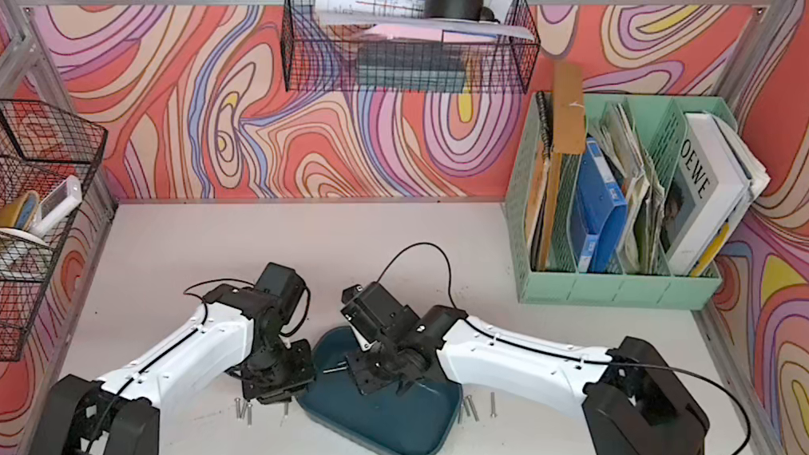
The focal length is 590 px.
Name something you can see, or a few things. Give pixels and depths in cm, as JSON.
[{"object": "white tube in left basket", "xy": [57, 206], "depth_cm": 75.6}]
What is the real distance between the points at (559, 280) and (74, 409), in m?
0.795
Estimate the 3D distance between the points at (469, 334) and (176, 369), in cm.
30.4
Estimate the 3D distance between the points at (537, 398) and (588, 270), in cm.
51.8
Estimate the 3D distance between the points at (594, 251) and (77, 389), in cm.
82.0
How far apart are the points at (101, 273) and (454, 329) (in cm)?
76.4
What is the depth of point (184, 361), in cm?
54.3
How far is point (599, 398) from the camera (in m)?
0.498
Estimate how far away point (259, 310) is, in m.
0.644
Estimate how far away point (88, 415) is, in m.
0.502
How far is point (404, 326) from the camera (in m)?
0.720
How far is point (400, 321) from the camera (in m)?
0.720
